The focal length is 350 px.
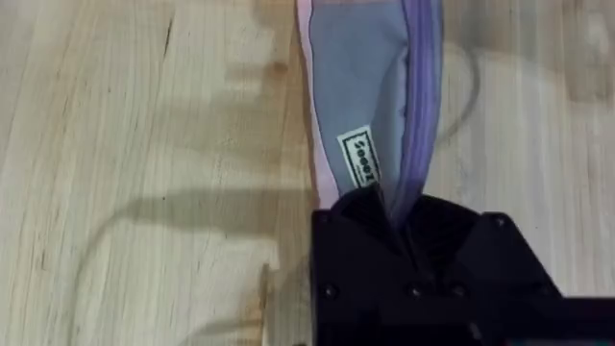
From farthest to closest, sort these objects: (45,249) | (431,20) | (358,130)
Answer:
(45,249)
(358,130)
(431,20)

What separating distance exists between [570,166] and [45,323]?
395 millimetres

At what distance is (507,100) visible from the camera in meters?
0.285

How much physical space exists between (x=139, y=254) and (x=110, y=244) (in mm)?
20

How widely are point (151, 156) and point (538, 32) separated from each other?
0.330 metres

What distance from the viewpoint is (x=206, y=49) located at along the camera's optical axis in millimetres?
262

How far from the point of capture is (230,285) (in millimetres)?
237

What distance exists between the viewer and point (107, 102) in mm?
248

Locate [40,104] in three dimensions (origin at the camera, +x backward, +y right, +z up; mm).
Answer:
(-242, -183, 50)

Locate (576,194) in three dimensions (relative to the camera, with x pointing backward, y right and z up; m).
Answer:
(-0.278, 0.216, -0.014)

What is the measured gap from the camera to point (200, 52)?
261 millimetres

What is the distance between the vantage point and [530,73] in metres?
0.292

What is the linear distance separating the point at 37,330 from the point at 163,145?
13.9 cm

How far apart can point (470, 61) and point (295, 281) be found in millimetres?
223

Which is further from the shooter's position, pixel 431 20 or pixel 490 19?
pixel 490 19

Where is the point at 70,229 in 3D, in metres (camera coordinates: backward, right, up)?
(-0.231, -0.155, -0.035)

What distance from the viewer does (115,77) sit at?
25.1 cm

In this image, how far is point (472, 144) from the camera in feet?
0.902

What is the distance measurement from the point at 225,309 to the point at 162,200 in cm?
8.6

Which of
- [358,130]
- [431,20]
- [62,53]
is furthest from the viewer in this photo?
[62,53]

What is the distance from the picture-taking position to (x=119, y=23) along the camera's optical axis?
0.258 meters

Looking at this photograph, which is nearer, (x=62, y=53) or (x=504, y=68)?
(x=62, y=53)
